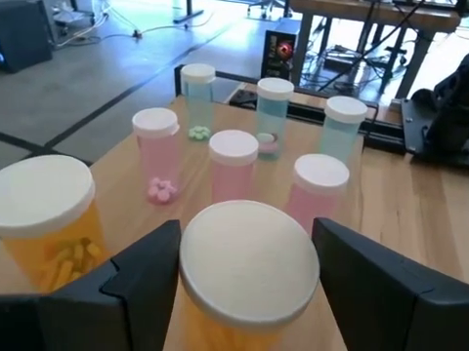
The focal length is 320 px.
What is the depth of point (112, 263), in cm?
7.2
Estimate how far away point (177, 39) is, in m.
3.522
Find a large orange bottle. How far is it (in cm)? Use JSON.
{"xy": [46, 226], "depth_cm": 11.8}
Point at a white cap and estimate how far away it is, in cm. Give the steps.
Pixel: (242, 255)
Opposite edges: (180, 264), (318, 264)
Span in pixels = 318 - 180 = 138 px
True span ≈ 4.3 cm
Distance = focal length × true span / span in pixels = 320 × 4.3 / 138 = 10.0 cm
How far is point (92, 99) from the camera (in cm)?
237.5
